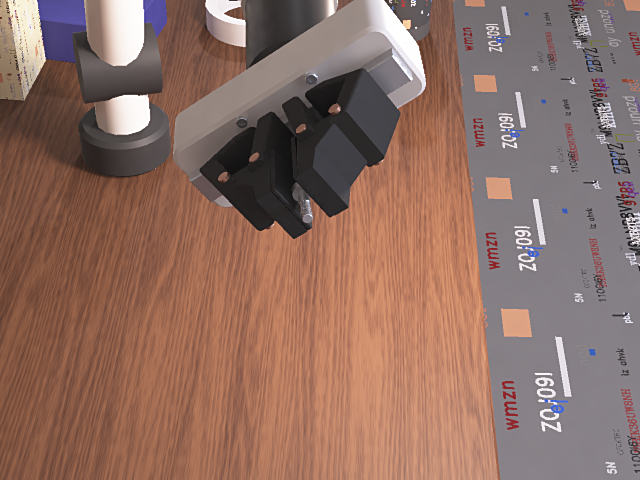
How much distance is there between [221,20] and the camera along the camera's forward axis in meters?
1.213

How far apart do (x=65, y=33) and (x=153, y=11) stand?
3.57 inches

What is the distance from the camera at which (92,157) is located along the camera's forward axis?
104.2 centimetres

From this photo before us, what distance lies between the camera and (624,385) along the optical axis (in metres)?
1.954

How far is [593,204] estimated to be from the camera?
2321 millimetres

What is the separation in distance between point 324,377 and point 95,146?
1.000ft

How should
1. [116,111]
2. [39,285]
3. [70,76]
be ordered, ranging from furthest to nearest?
[70,76] → [116,111] → [39,285]

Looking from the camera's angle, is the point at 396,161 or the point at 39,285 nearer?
the point at 39,285

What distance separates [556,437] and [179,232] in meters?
1.038

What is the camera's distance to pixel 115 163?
3.397ft

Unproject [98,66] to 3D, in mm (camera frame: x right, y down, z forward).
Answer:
(-176, -138, 987)

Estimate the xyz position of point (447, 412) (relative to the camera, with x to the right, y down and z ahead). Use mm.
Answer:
(87, 117, 843)

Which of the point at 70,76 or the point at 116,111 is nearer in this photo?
the point at 116,111

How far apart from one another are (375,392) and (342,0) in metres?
0.566

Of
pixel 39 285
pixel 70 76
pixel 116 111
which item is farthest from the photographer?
pixel 70 76

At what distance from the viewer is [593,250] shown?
221.5cm

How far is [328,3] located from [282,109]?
0.079 m

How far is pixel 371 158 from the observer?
1.546 ft

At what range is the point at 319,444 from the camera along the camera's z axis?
81.9cm

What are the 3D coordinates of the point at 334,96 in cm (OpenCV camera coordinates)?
(0.6, -5.6, 48.0)

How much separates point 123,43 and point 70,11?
0.235m

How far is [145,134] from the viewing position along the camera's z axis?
40.83 inches
